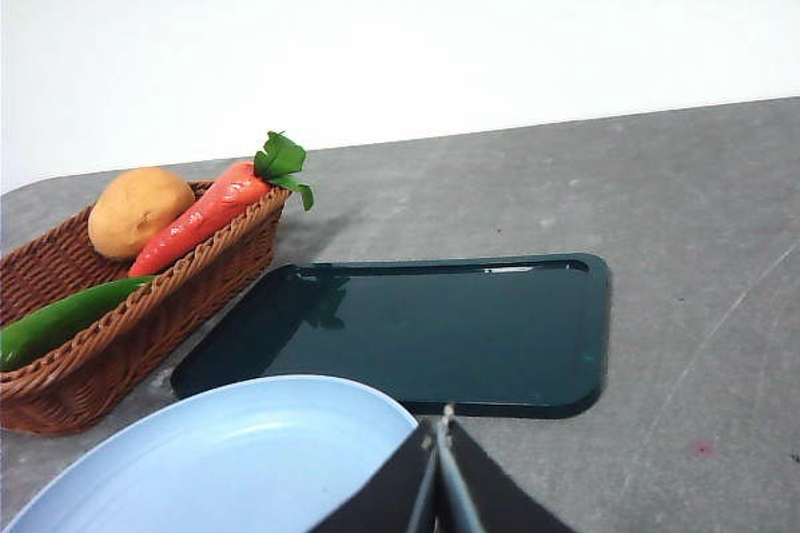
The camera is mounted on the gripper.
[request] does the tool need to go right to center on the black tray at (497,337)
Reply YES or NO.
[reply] YES
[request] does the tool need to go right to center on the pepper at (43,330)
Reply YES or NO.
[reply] NO
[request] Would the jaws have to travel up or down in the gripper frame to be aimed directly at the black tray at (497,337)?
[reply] Down
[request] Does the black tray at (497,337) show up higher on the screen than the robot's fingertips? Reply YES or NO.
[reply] YES
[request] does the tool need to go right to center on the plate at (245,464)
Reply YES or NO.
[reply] NO
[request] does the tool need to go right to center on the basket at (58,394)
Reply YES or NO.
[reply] NO
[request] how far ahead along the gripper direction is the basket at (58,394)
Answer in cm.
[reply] Approximately 18.9 cm
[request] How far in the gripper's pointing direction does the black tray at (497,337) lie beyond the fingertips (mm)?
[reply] Approximately 228 mm
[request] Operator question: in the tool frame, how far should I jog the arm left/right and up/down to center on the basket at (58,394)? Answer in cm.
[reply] Left by 20.8 cm, down by 8.6 cm
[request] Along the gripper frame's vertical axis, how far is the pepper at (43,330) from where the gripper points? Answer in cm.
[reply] Down by 7.9 cm
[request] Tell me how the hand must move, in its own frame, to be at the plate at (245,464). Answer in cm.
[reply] Left by 9.7 cm, down by 10.5 cm, forward by 15.1 cm
